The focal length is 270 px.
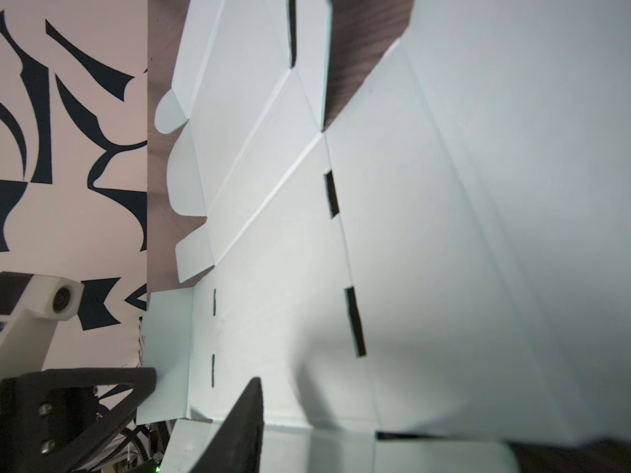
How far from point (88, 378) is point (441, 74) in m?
0.262

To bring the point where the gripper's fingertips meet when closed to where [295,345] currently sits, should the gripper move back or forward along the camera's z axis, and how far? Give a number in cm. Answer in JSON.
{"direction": "forward", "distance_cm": 2.1}

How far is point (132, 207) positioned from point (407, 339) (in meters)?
0.586

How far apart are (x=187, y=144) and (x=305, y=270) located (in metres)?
0.207

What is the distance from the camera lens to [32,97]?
1.307ft

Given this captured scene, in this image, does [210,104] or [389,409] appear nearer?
[389,409]

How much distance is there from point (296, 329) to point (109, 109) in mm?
541

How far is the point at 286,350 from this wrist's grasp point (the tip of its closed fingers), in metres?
0.029

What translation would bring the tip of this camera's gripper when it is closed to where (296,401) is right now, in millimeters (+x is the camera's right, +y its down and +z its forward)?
(-7, 16, 20)

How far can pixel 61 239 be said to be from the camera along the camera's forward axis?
0.463 m

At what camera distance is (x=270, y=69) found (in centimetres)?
12.8

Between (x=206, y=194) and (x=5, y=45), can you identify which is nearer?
(x=206, y=194)

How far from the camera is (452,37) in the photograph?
0.063 meters

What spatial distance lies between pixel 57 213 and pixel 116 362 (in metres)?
0.318

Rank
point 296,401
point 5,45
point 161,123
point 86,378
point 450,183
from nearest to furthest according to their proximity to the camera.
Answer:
point 450,183
point 296,401
point 86,378
point 161,123
point 5,45

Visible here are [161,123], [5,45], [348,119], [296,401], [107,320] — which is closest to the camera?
[348,119]

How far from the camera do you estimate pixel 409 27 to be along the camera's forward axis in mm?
74

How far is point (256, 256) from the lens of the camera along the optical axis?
14.4cm

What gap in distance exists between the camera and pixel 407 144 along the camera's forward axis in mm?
73

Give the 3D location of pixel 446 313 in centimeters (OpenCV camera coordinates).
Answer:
(3.4, 1.9, 6.9)

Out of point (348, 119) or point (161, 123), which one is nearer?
point (348, 119)

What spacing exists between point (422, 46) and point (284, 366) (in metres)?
0.122

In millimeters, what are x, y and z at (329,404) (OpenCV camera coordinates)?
(5, 60, 100)

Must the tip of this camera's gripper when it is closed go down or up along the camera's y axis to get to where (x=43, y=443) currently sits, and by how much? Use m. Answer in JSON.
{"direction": "down", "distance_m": 0.073}

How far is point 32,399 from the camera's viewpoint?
168 mm

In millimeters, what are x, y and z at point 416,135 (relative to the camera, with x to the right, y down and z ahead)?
(27, -25, 71)

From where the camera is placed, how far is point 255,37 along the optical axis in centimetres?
14.0
